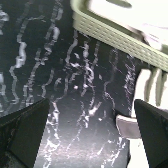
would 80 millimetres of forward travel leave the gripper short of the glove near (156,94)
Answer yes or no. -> Yes.
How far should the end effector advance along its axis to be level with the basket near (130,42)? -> 151 millimetres.
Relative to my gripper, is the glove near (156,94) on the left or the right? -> Right.
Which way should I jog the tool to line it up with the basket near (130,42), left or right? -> Right.
